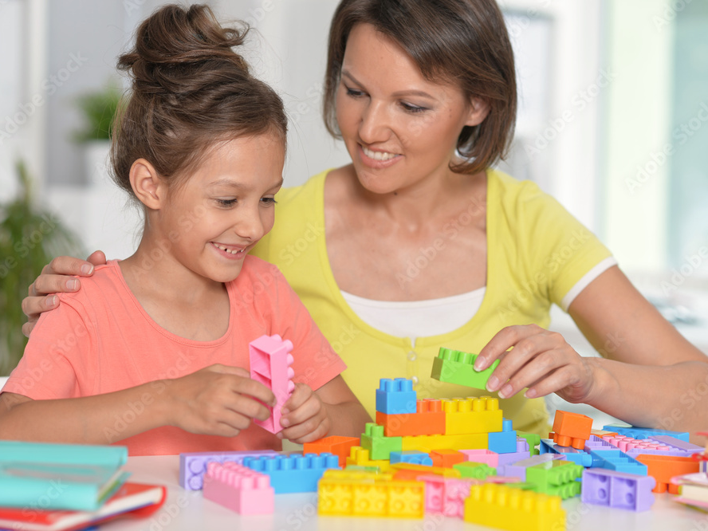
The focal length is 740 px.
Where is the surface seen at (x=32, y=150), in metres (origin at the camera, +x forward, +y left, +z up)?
(3.55, 1.54, 0.55)

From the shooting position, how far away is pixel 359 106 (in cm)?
154

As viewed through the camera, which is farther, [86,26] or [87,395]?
[86,26]

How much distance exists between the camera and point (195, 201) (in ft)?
4.08

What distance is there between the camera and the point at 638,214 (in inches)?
172

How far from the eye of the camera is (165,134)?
127 centimetres

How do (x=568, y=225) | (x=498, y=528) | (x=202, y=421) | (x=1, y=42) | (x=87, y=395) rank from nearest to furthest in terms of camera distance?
(x=498, y=528), (x=202, y=421), (x=87, y=395), (x=568, y=225), (x=1, y=42)

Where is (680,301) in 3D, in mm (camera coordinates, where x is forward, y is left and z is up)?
(2969, -1300, -145)

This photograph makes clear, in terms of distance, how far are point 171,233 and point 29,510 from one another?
63 centimetres

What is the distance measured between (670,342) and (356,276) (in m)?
0.67

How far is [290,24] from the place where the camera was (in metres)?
3.04

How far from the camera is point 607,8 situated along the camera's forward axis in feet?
14.4

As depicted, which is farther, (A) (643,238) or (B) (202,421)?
(A) (643,238)

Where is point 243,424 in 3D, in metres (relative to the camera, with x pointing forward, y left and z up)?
(1.00, 0.15, -0.21)

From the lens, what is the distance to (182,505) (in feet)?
2.87

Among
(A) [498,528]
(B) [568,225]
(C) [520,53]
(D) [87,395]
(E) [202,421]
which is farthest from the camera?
(C) [520,53]

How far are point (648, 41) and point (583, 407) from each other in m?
2.10

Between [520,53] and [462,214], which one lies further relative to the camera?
[520,53]

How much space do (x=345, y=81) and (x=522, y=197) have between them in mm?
489

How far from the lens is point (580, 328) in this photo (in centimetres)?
164

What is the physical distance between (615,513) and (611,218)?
3832 millimetres

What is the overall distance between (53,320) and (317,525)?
0.61 metres

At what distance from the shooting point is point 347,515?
85 cm
